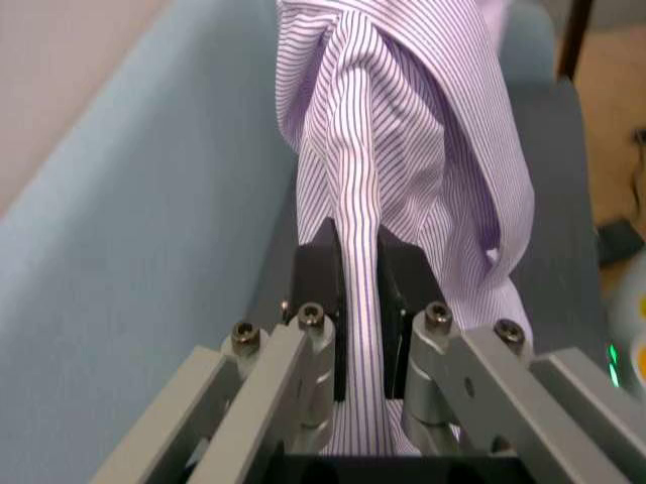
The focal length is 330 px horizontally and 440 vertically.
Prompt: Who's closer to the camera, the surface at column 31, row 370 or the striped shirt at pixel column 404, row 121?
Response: The striped shirt at pixel column 404, row 121, it seems.

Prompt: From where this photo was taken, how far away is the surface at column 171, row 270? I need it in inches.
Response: Approximately 22 in.

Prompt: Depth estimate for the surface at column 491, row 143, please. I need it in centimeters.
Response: Close to 16 cm.

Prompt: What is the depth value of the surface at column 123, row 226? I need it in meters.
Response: Close to 0.49 m.

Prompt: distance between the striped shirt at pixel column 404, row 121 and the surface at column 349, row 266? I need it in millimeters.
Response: Just about 65 mm.

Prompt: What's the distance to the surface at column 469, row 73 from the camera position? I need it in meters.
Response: I'd estimate 0.16 m.

